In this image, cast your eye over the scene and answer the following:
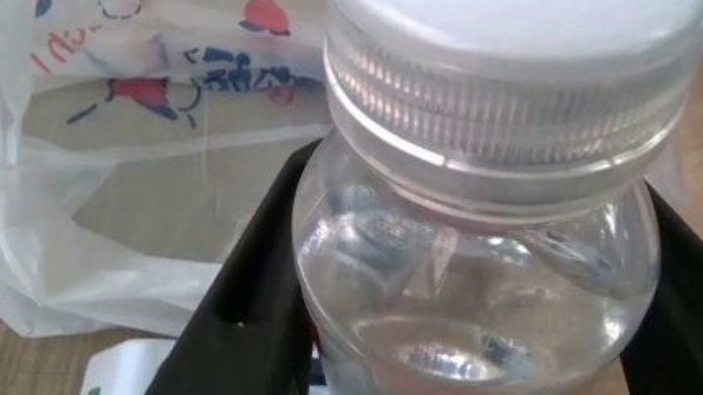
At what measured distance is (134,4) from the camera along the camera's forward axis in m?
0.28

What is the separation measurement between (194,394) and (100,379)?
0.638 ft

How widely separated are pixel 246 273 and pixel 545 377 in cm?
5.1

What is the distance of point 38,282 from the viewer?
0.675 feet

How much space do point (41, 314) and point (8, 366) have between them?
0.03 meters

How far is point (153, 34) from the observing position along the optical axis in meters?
0.30

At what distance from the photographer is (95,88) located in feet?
0.97

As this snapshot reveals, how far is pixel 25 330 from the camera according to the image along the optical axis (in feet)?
0.81

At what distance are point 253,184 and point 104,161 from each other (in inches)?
3.17

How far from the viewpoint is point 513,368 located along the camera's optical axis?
0.238 feet

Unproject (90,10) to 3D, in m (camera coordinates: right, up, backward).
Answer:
(-0.127, 0.092, -0.271)

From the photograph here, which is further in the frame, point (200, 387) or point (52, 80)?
point (52, 80)

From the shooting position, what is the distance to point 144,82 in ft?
1.04

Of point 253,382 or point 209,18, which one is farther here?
point 209,18

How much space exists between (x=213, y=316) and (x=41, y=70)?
0.767 feet

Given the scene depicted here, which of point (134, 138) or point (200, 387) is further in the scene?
point (134, 138)

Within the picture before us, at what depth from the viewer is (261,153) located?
1.119ft

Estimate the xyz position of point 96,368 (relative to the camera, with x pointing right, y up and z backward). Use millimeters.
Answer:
(-111, -75, -247)

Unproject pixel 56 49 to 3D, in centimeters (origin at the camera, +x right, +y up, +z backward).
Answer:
(-14.2, 7.2, -27.0)

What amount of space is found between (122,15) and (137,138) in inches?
2.56

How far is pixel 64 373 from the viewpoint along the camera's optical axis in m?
0.26
